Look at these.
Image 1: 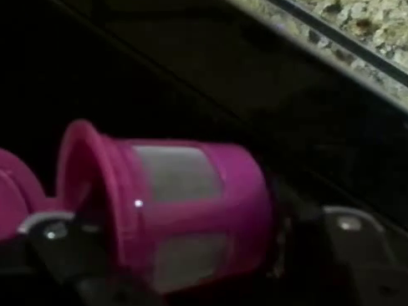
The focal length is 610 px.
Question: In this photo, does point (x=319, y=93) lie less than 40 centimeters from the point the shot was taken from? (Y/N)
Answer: Y

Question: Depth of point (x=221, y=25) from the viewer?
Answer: 18.2 centimeters

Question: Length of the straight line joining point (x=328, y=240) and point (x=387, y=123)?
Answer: 4.7 centimeters

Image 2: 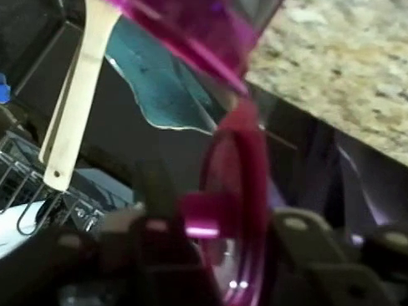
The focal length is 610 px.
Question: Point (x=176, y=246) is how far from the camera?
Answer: 11.9 centimeters

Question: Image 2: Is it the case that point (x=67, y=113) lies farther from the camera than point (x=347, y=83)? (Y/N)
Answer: Y

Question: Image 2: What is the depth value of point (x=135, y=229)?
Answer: 12.5 centimeters

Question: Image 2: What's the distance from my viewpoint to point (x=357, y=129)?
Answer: 26.0 centimeters

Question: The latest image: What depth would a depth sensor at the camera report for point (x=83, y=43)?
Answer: 49.7 centimeters

